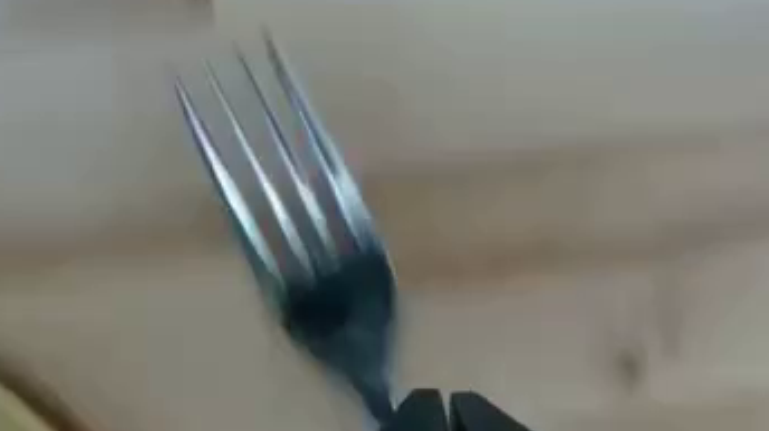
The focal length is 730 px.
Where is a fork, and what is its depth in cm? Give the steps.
Position in the image: (311, 242)
Edges: (251, 263), (367, 211)
Apparent size = √((367 - 251)² + (263 - 211)²) = 127 px
True size ≈ 2.6 cm
Depth = focal length · true size / apparent size = 730 · 2.6 / 127 = 14.9 cm
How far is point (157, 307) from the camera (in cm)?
15.0
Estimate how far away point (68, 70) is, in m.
0.142
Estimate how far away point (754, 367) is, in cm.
16.3
